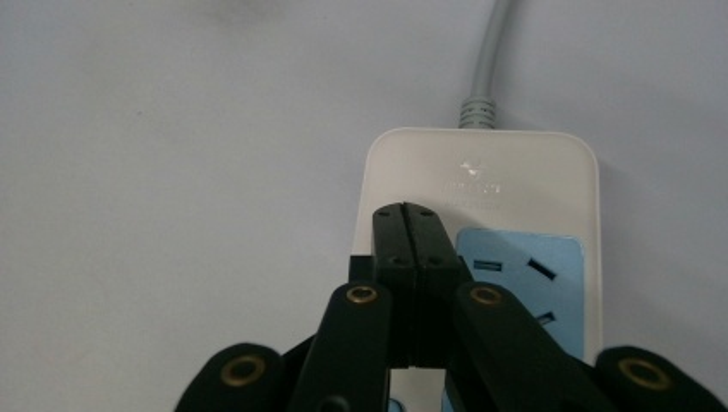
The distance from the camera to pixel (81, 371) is 0.16 m.
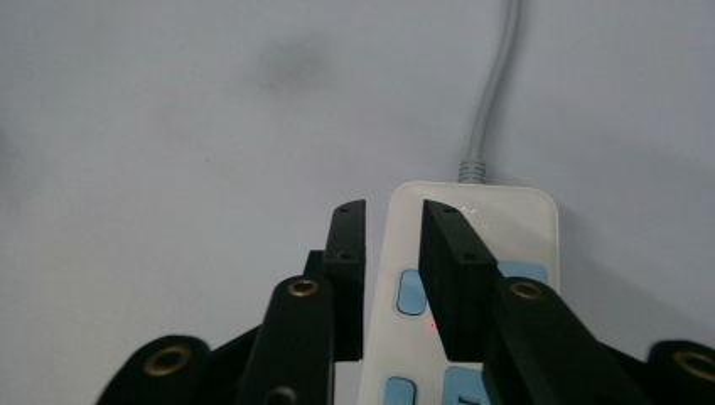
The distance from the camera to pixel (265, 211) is 0.21 m.
